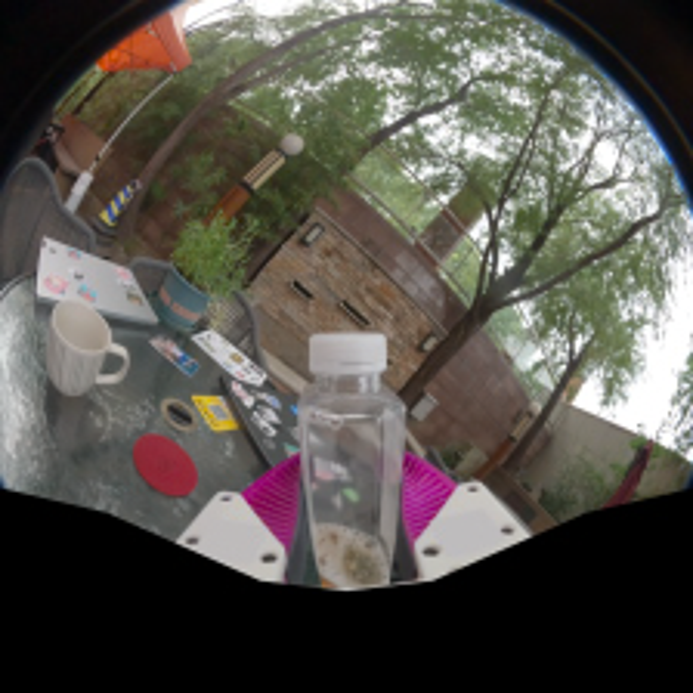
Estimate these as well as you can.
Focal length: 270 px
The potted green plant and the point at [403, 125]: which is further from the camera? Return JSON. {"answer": "point at [403, 125]"}
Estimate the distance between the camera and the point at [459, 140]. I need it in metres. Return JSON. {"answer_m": 2.69}
